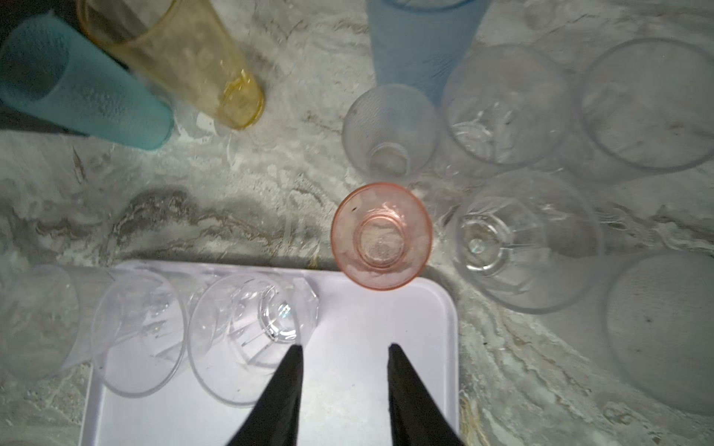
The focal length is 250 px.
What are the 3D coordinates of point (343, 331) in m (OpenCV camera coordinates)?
(-0.003, 0.104, 0.248)

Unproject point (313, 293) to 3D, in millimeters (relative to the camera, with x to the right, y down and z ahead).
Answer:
(-34, 70, 254)

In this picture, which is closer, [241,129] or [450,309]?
[450,309]

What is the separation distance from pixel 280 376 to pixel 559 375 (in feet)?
0.87

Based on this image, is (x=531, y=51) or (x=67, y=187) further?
(x=67, y=187)

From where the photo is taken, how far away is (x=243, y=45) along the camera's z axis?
0.32 metres

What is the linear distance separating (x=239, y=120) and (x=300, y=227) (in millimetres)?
134

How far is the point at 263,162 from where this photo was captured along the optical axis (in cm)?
28.9

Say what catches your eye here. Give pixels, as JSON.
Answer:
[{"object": "pink glass", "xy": [380, 235]}]

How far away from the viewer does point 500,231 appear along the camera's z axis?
0.24 metres

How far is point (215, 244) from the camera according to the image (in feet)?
0.93

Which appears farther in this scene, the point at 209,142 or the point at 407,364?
the point at 209,142

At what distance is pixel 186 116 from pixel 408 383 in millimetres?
362

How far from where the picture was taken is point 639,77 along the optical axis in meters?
0.24

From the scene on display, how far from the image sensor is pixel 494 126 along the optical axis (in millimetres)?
256

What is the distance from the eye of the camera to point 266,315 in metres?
0.26

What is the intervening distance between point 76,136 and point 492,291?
1.745 feet

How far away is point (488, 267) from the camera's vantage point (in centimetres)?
23.9
